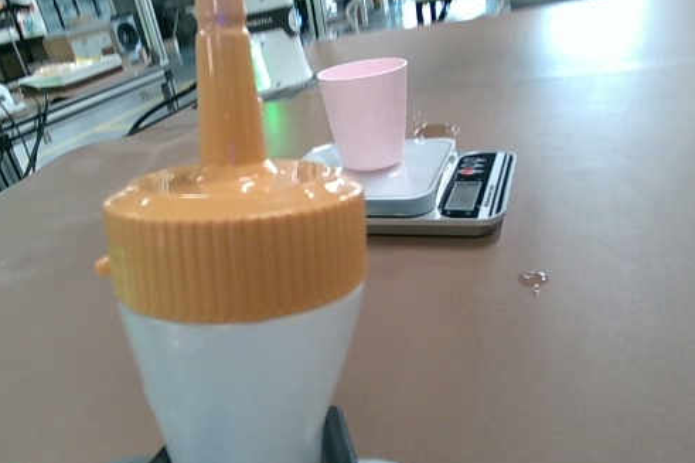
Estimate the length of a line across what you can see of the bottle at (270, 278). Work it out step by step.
Real size ≈ 5.2 cm
Endpoints: (103, 259), (362, 289)
Apparent size = √((362 - 103)² + (289 - 259)²) = 261 px
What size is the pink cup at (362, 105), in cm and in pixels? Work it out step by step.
Real size ≈ 9.9 cm
Endpoints: (362, 60), (362, 170)
Apparent size = 170 - 60 = 110 px
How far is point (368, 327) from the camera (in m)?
0.342
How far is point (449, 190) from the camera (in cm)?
44.8
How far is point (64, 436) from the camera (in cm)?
30.3
